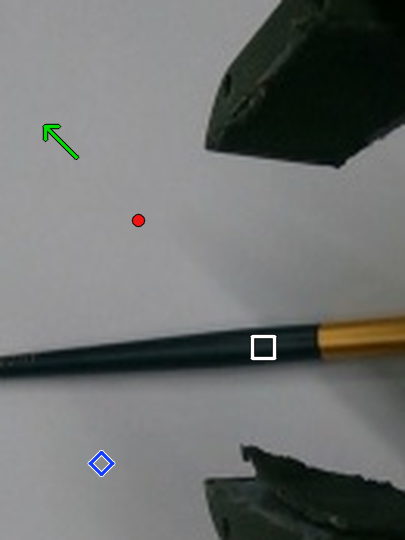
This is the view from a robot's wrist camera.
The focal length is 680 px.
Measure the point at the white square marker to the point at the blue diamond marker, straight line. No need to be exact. 50 mm
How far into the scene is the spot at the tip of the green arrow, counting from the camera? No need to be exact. 189 mm
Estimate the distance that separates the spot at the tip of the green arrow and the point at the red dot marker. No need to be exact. 42 mm
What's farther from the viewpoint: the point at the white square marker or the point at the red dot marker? The point at the red dot marker
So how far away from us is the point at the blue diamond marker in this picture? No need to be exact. 157 mm
